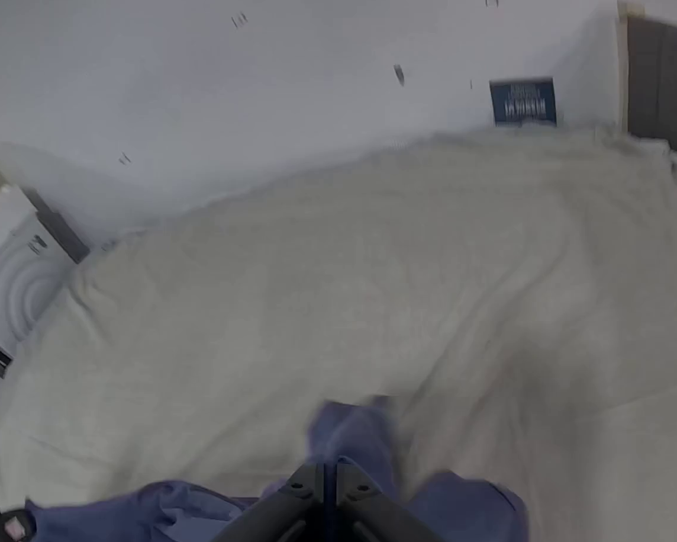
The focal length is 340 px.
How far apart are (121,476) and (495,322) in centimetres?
55.7

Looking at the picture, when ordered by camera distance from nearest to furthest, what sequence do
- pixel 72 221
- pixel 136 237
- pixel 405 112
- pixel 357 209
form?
pixel 357 209 < pixel 405 112 < pixel 136 237 < pixel 72 221

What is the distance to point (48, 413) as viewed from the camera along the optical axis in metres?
0.530

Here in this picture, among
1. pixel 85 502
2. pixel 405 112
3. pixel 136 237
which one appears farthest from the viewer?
pixel 136 237

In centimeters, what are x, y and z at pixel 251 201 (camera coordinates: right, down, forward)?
(-23.1, -19.1, 87.3)

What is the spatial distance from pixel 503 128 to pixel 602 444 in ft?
2.451

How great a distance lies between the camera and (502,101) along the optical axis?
2.483 ft

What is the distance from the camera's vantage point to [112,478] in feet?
1.185

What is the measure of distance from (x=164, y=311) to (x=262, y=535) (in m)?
0.658

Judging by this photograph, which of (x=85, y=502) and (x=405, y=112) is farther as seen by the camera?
(x=405, y=112)

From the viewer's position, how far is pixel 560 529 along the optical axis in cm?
18.4

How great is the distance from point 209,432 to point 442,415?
0.953 feet

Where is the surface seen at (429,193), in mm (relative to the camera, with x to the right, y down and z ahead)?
(163, -142, 591)

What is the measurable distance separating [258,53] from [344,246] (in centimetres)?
63.3

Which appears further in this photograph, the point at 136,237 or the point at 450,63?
the point at 136,237

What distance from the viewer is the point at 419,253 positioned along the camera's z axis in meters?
0.484

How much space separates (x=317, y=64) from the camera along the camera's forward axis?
78.9cm

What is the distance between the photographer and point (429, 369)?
0.346m

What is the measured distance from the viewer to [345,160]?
2.942ft

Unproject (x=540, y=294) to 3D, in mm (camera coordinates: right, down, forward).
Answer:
(243, 21, 359)

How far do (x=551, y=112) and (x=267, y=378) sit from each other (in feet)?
3.070

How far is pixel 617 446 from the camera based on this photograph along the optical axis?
209 millimetres

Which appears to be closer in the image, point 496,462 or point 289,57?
point 496,462
